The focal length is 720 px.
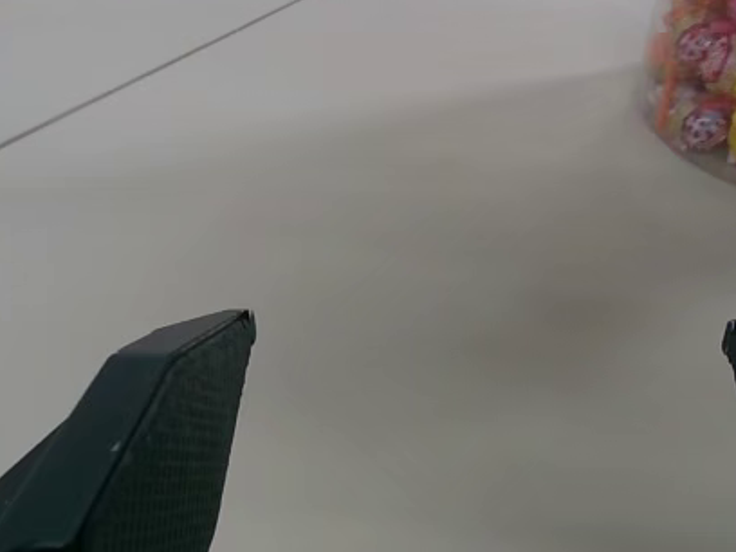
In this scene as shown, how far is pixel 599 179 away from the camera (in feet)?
0.76

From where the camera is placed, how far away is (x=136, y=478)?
2.55 inches

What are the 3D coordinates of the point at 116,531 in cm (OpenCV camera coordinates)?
(-2.1, 2.2, 6.2)

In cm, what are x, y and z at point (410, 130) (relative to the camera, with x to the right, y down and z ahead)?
(1.6, -5.3, 25.9)

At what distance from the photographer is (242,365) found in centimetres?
10.0

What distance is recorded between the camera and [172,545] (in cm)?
7.3

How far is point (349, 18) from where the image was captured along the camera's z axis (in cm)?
33.3

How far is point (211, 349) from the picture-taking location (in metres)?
0.09

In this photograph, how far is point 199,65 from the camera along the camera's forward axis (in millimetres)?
307

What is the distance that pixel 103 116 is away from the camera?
0.28m

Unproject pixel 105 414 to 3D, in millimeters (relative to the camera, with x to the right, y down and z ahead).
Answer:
(-24, 13, 68)

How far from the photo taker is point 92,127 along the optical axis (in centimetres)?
27.7
